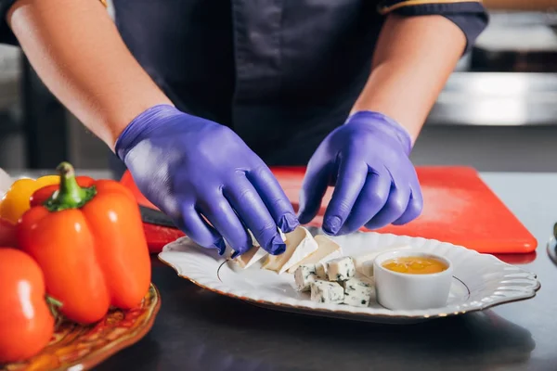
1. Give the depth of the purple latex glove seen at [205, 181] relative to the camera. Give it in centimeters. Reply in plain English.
The estimated depth of the purple latex glove seen at [205, 181] from the camera is 106.4 cm.
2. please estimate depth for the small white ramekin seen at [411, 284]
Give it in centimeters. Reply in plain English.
From the lens, the small white ramekin seen at [411, 284] is about 95.8 cm away.
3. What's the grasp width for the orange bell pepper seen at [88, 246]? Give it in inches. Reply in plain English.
Measured across, the orange bell pepper seen at [88, 246] comes to 3.3 in.
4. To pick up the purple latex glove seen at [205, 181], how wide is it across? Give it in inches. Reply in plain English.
Edge to edge, the purple latex glove seen at [205, 181] spans 3.8 in.
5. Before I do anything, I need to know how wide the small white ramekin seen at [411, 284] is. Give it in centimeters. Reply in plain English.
To fit around the small white ramekin seen at [411, 284], the fingers should spread 6.2 cm.
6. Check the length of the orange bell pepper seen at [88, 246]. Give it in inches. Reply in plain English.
Based on the photo, the length of the orange bell pepper seen at [88, 246] is estimated at 4.7 in.
